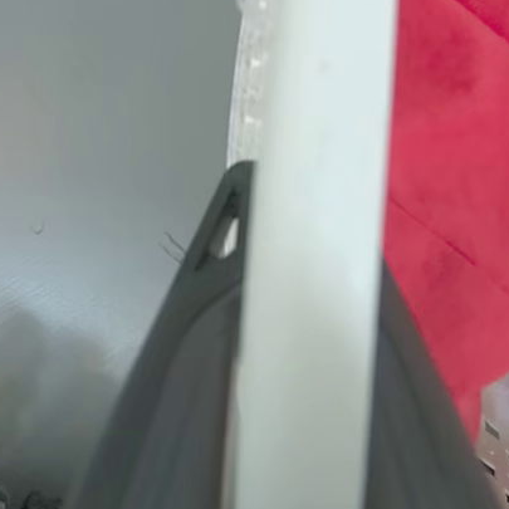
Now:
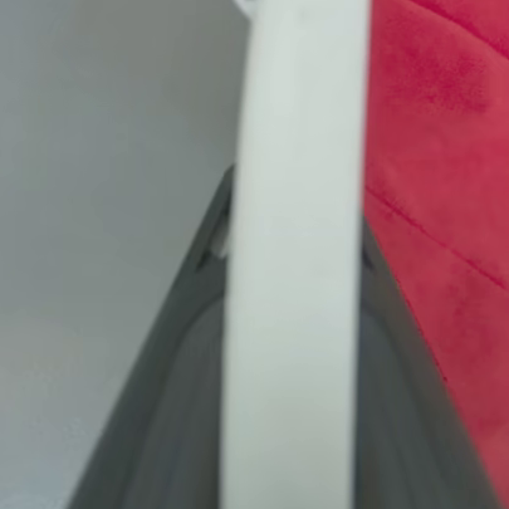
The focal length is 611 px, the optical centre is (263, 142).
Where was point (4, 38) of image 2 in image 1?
out of view
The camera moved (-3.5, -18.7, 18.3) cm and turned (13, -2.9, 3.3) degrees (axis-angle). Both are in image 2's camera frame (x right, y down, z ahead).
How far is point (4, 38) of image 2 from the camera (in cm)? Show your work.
Same point in image 1: out of view, so can't triangulate
Depth ≈ 18.8 cm
